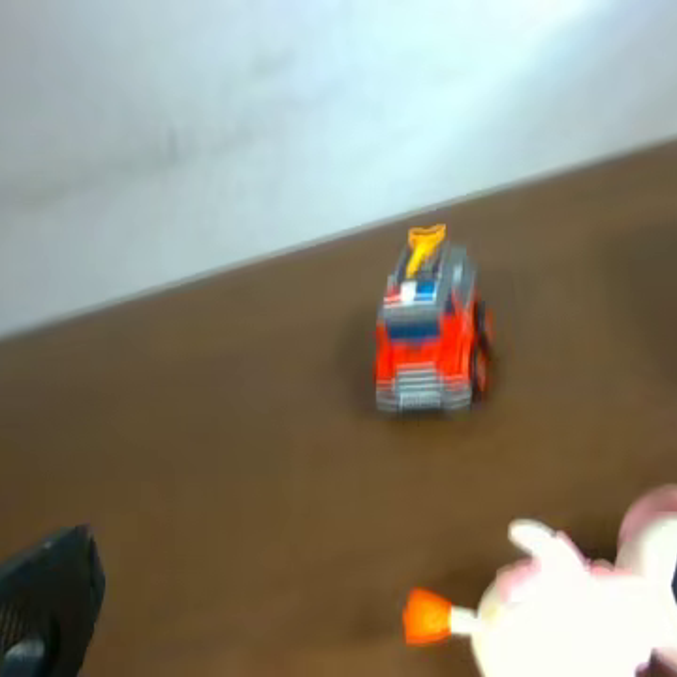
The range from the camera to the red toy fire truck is 13.0 inches.
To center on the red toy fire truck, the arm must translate right.
